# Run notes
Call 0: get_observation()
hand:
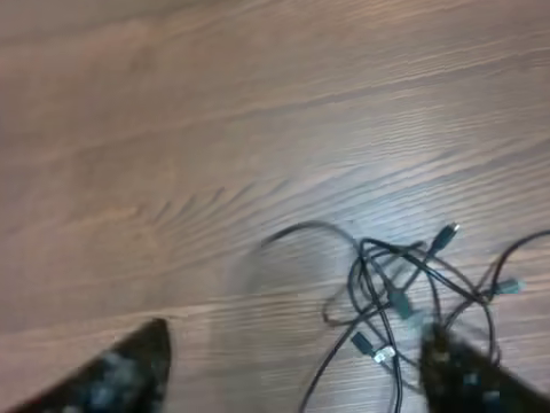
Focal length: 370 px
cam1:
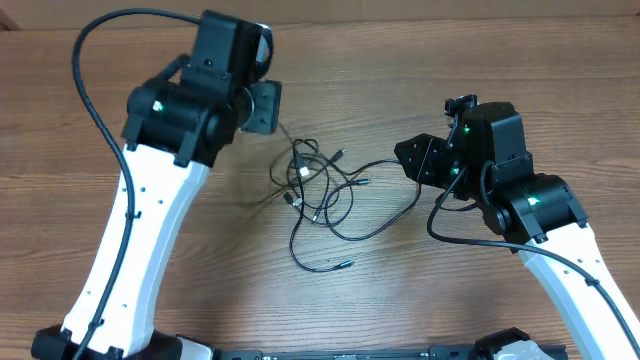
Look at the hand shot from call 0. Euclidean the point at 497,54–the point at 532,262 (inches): 9.7
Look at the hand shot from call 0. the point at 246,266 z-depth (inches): 16.4
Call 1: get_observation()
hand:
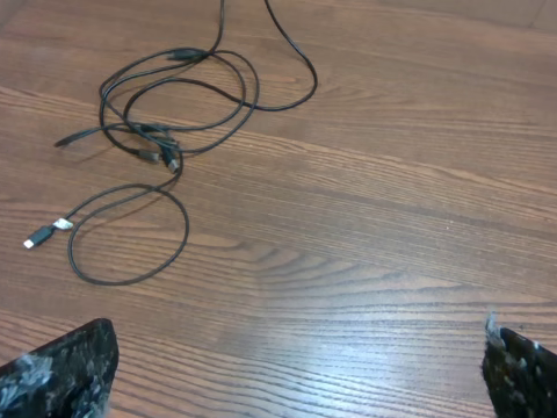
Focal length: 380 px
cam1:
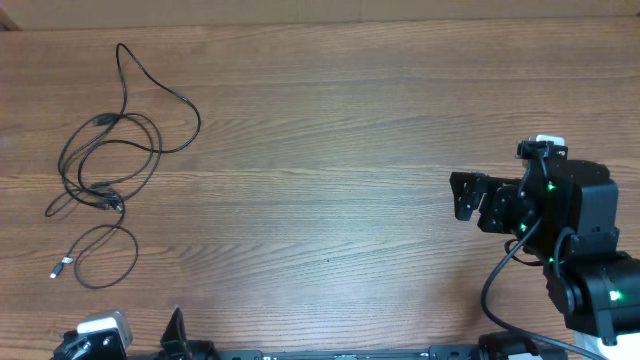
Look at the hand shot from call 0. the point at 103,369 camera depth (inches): 2.6
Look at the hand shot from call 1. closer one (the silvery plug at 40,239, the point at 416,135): silvery plug at 40,239
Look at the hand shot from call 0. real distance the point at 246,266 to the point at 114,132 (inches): 9.4
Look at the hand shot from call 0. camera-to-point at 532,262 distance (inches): 14.8
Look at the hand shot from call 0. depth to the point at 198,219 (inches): 17.1
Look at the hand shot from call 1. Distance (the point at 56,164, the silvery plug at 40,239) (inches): 4.3
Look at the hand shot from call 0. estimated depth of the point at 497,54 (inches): 16.8
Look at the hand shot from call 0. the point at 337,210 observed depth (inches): 16.3
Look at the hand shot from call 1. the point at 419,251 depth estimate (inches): 16.9
